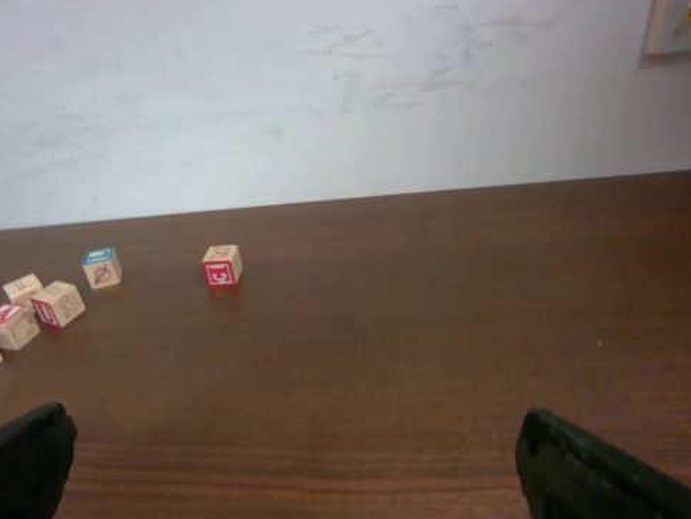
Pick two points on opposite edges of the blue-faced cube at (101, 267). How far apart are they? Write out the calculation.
Real size ≈ 3.8 cm
Edge pixels: (96, 251), (108, 285)
Apparent size = sqrt((108 - 96)^2 + (285 - 251)^2) = 36 px
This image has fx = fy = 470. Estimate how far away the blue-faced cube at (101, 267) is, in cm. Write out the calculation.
Depth = focal length * real size / apparent size = 470 * 3.8 / 36 = 49.6 cm
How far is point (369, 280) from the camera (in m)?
0.44
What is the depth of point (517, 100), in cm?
55.5
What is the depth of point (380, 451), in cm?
27.9
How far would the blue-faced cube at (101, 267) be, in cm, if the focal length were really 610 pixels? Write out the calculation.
Depth = focal length * real size / apparent size = 610 * 3.8 / 36 = 64.4 cm
